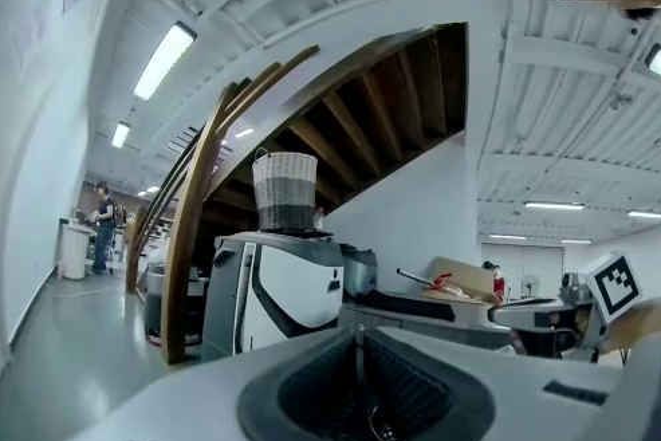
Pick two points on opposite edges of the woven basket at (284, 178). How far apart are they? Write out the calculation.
Physical size ≈ 33.5 cm
Edge pixels: (255, 189), (314, 192)
Apparent size = √((314 - 255)² + (192 - 189)²) = 59 px
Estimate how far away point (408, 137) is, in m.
1.87
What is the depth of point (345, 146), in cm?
163.9
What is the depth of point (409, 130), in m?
1.77
